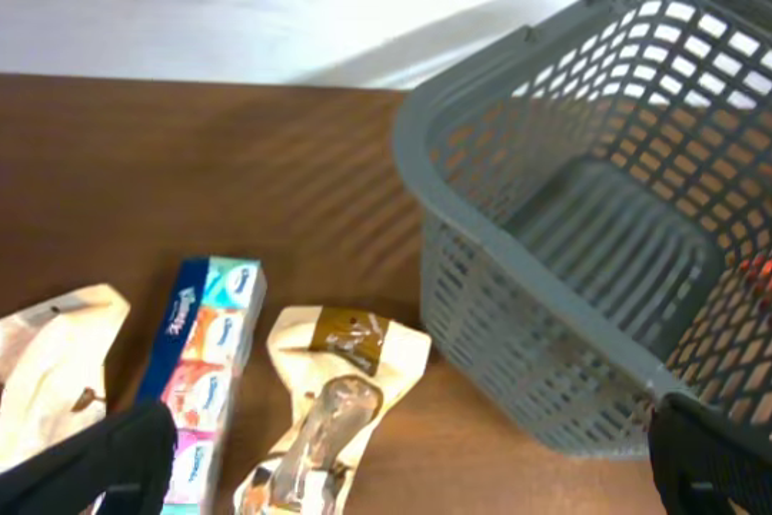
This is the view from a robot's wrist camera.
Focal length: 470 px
Input: Distance the end effector must still advance to come level with the crumpled paper bag at (40,356)? In inches, please.
Output: Approximately 9.1 in
Input: Question for the scene: gripper goes 5 in ahead in its facing direction — is the tissue pack at (203,364) still beyond it?
Output: Yes
Input: How far in front of the end effector tip, along its axis, is the cream snack packet at (332,415)? In inches, please.
Output: Approximately 9.1 in
Input: gripper to the cream snack packet at (332,415): go left or go right?
Output: Left
